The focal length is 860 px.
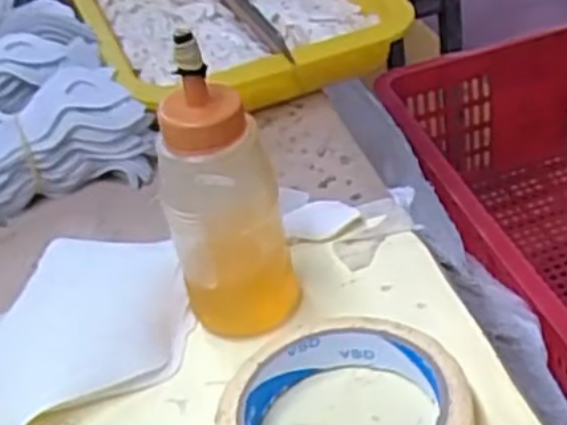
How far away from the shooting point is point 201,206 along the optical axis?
35.8cm

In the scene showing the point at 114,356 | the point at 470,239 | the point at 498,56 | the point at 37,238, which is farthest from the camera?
the point at 498,56

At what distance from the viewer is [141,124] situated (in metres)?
0.498

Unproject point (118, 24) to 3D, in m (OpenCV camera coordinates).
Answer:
(-0.116, -0.133, 0.631)

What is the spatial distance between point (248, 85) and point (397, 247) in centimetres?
15.9

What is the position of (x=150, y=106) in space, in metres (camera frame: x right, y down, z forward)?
(-0.076, -0.061, 0.513)

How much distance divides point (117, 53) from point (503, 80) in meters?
0.609

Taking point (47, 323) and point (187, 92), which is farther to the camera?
point (47, 323)

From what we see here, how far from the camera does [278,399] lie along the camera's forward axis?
0.366 metres

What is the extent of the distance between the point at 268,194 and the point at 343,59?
7.67 inches

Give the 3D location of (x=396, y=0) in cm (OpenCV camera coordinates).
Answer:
(7.5, -14.0, 57.4)

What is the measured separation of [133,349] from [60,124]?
16.1cm

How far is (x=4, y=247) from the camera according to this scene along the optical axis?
1.592 feet

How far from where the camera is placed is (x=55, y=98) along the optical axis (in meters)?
0.503

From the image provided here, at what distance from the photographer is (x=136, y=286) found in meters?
0.427

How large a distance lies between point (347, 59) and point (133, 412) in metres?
0.268

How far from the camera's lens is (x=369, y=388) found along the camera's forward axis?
36.4cm

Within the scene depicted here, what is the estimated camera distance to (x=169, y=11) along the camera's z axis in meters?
0.630

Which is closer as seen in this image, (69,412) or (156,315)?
(69,412)

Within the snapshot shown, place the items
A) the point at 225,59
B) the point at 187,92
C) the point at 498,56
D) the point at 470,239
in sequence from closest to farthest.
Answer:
1. the point at 187,92
2. the point at 225,59
3. the point at 470,239
4. the point at 498,56

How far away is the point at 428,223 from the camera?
72.3cm

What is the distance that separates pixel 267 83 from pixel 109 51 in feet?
0.348
